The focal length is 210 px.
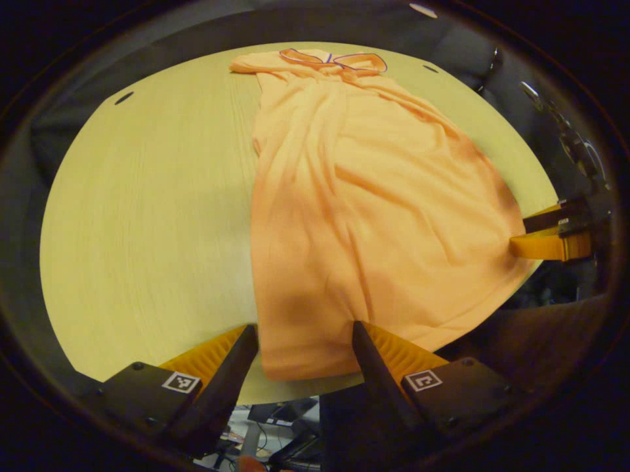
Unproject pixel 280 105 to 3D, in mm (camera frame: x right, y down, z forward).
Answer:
(-39, -180, 206)

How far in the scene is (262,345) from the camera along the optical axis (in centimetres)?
13.6

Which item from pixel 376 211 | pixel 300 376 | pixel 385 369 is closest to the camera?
pixel 385 369

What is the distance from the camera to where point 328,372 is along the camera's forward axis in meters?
0.138

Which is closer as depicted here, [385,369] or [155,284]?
[385,369]

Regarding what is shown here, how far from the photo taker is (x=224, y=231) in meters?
0.161

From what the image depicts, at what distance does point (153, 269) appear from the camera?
0.144 metres

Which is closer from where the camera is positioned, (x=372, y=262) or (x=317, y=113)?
(x=372, y=262)

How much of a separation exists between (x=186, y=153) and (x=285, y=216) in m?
0.148

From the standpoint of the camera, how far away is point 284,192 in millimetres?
170

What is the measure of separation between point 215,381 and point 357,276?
0.128 m

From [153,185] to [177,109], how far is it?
15.9 cm

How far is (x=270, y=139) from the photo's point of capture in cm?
18.8

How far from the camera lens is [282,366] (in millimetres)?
133

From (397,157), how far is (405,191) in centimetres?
4.8

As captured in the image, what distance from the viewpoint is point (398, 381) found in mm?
69

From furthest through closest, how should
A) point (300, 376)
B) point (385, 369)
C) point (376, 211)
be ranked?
point (376, 211) → point (300, 376) → point (385, 369)

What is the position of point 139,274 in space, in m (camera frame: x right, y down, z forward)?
(-0.160, 0.039, 0.139)

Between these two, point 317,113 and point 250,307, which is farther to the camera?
point 317,113

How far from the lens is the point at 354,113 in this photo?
212 millimetres

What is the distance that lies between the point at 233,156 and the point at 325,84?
0.192 m

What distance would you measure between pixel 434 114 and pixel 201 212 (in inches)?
13.54

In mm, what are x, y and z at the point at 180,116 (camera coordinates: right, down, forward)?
(-182, -191, 200)
